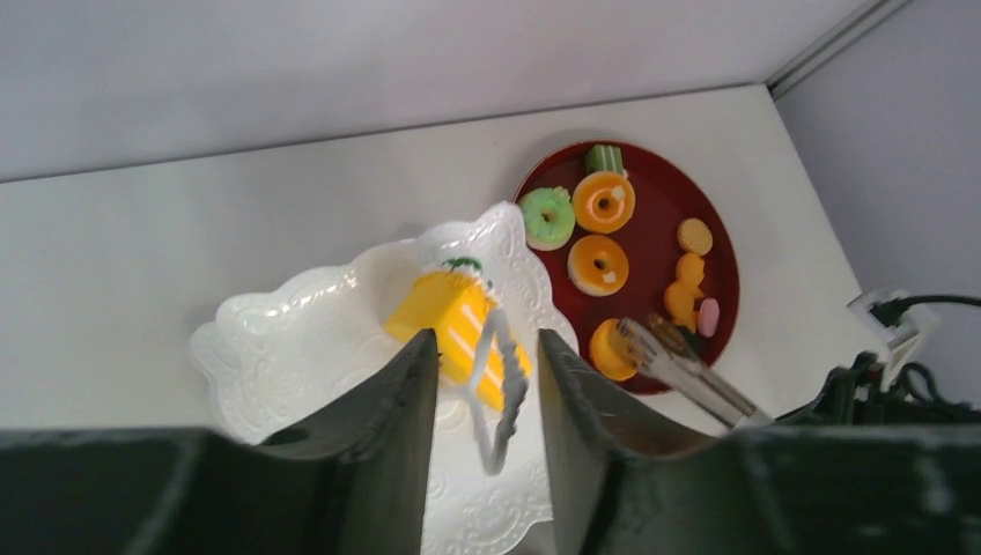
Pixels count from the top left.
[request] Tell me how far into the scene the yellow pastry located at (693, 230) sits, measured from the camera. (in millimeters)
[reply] ~614 mm.
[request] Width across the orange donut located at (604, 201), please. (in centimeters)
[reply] ~7.1 cm.
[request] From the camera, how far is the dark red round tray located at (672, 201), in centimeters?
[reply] ~62.8 cm.
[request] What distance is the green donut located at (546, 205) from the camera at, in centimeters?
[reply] ~53.9 cm.
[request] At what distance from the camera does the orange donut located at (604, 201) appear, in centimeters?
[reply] ~56.7 cm.
